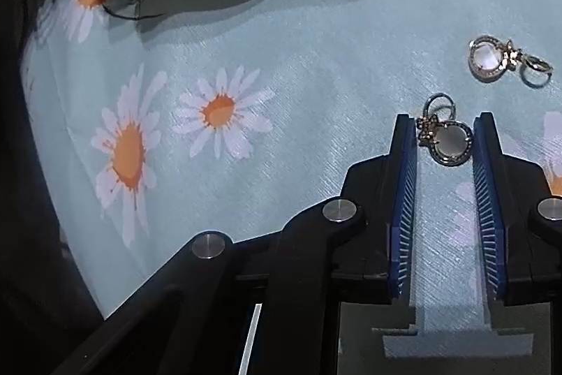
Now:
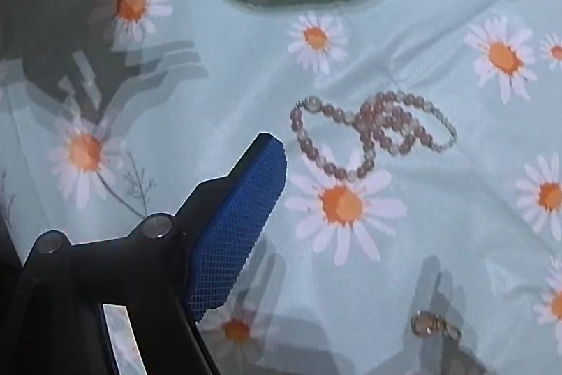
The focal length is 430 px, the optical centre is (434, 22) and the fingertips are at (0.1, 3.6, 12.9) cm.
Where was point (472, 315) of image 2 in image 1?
out of view
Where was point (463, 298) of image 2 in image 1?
[544, 23]
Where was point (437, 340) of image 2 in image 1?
[515, 84]
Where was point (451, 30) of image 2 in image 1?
out of view
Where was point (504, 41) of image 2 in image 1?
out of view
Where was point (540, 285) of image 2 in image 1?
out of view
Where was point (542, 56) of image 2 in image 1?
out of view
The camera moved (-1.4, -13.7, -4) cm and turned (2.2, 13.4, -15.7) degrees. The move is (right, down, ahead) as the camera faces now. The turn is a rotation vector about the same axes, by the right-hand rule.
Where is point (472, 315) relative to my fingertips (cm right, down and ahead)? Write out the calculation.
Same point in image 1: out of view, so can't triangulate
Estimated depth ≈ 19.3 cm
Right of the camera ≈ 2.0 cm
Down from the camera ≈ 15.9 cm
Offset = (right, down, depth) - fingertips = (2.0, 15.9, 19.3) - (0.1, 3.6, 12.9) = (1.9, 12.3, 6.4) cm
If I closed now, would that point be between the fingertips? no
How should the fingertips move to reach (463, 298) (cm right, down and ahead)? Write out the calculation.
Same point in image 1: (544, 23)
Lens distortion: too large to triangulate
Estimated depth ≈ 19.8 cm
Right of the camera ≈ 1.6 cm
Down from the camera ≈ 15.0 cm
Offset = (right, down, depth) - fingertips = (1.6, 15.0, 19.8) - (0.1, 3.6, 12.9) = (1.5, 11.4, 6.9) cm
If I closed now, would that point be between the fingertips? no
